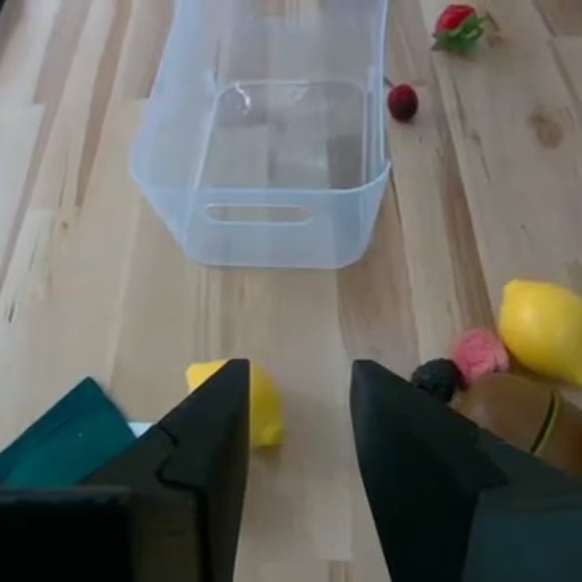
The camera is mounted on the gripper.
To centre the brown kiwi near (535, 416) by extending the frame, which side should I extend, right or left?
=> right
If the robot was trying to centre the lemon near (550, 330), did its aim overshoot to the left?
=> yes
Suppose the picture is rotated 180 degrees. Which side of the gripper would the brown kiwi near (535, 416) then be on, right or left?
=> left
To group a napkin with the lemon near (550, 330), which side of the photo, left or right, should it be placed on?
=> right
